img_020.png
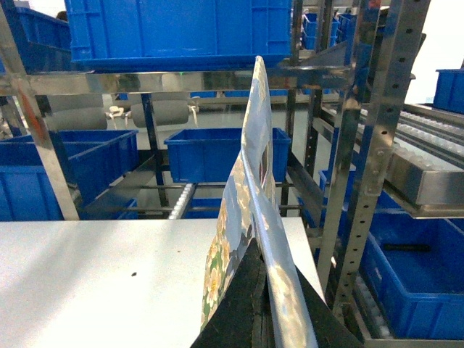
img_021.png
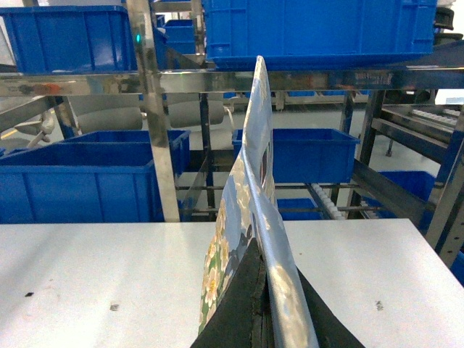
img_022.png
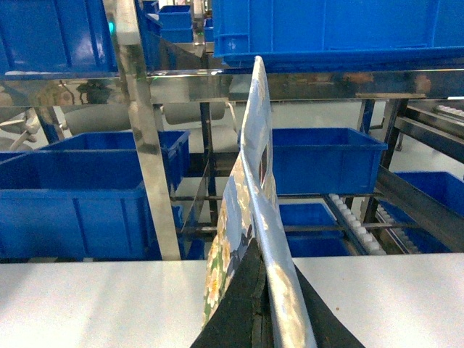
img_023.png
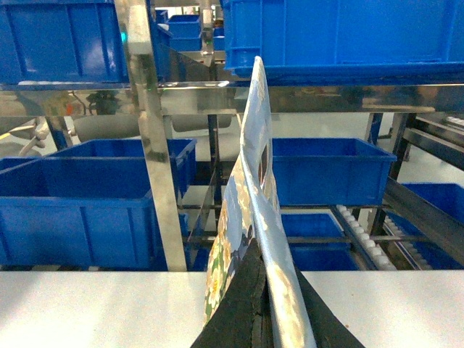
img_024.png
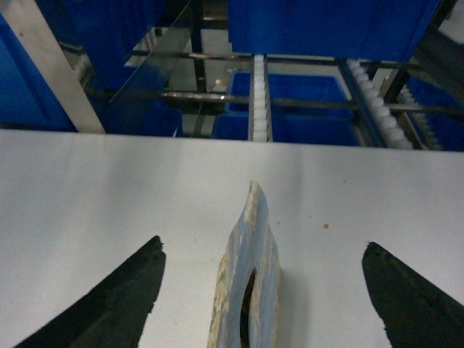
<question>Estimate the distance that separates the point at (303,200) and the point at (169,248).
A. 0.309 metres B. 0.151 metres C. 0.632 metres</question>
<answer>B</answer>
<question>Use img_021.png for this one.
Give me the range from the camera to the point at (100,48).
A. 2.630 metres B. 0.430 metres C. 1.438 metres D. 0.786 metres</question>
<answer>D</answer>
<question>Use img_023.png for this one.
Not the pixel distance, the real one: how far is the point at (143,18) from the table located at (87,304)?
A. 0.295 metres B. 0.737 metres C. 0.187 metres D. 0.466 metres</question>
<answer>D</answer>
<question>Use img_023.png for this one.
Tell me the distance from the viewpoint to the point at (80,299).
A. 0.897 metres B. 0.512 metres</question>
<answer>B</answer>
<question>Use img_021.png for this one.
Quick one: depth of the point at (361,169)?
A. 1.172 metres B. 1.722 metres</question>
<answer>A</answer>
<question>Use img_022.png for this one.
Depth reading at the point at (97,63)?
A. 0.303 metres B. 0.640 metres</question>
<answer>B</answer>
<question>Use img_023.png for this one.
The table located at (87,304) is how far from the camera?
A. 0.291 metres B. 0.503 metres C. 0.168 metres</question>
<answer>B</answer>
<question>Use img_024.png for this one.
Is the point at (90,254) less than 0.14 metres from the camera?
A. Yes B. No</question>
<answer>B</answer>
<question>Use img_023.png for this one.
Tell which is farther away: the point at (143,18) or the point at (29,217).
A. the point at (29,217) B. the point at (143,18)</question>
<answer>A</answer>
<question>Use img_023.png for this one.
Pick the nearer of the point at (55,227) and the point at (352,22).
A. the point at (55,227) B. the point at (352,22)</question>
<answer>B</answer>
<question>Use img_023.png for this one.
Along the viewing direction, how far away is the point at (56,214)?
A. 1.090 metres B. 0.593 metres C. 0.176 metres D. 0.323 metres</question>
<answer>B</answer>
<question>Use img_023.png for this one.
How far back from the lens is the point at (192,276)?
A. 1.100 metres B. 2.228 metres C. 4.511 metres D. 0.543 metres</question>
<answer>D</answer>
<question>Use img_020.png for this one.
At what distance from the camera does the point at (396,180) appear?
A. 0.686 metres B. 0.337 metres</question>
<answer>A</answer>
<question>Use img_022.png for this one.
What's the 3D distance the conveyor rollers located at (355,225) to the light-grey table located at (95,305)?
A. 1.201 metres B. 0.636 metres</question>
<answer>B</answer>
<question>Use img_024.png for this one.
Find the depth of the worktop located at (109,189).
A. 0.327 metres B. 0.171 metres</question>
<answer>A</answer>
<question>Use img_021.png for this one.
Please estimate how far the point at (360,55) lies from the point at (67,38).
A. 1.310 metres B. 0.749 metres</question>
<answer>B</answer>
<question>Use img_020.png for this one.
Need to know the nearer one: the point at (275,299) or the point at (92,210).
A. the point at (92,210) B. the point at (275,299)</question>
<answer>B</answer>
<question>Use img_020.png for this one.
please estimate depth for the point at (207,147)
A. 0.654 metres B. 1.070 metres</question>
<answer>B</answer>
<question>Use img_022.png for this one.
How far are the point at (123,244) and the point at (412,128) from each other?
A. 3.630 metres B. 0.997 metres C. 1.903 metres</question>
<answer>B</answer>
